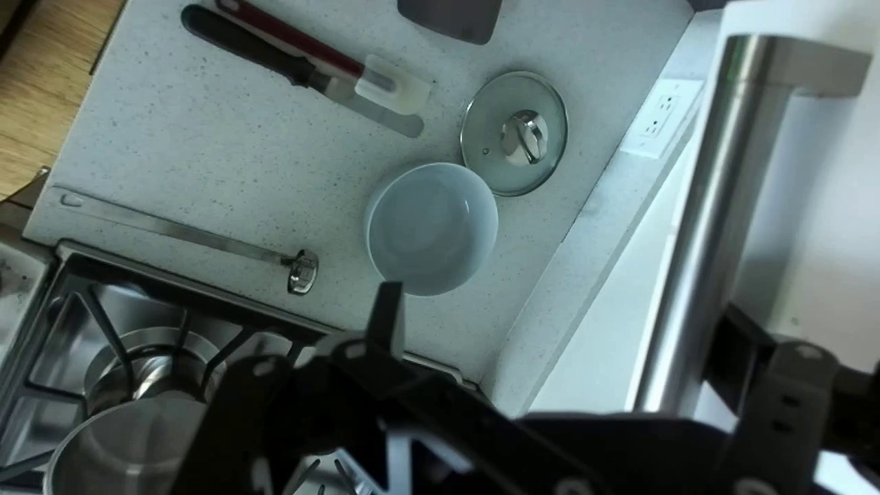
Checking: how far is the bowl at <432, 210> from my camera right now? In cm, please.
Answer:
67.7 cm.
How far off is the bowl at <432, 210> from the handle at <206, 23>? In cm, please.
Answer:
33.0 cm.
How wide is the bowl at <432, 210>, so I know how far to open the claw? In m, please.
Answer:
0.175 m.
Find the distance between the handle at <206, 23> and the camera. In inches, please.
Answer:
19.7 in.
